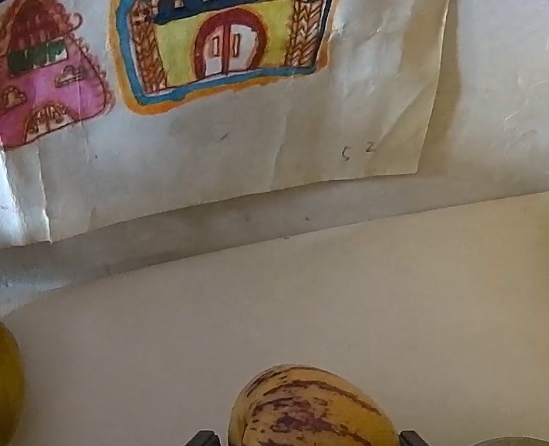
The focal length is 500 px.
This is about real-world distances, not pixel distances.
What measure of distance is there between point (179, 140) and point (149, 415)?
0.349 ft

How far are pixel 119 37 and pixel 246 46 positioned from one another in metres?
0.047

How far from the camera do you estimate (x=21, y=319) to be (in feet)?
0.685

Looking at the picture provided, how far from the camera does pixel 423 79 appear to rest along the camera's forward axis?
0.710 feet

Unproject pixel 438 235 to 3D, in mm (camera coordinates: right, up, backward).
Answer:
(83, -4, -248)

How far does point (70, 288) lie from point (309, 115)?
13.3cm

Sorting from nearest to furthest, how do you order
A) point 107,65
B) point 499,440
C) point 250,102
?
point 499,440, point 107,65, point 250,102

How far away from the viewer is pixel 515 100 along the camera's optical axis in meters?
0.240

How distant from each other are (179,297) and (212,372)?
0.140 feet

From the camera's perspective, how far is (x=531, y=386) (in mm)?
176

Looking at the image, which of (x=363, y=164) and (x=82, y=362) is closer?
(x=82, y=362)

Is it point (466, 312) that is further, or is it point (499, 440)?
point (466, 312)

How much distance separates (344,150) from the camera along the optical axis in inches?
8.99

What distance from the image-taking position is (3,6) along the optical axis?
0.475 feet

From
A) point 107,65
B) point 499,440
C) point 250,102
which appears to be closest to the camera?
point 499,440

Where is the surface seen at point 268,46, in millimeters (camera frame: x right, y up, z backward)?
(-3, 68, -186)

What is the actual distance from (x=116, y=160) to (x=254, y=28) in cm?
7.3

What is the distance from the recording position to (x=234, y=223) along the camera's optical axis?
0.236 meters

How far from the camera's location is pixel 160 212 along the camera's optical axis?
0.213 meters

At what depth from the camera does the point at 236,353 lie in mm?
194

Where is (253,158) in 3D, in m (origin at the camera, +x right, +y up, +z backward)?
(-0.009, 0.028, -0.216)

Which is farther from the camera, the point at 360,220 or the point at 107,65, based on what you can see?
the point at 360,220

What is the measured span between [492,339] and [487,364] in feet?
0.046
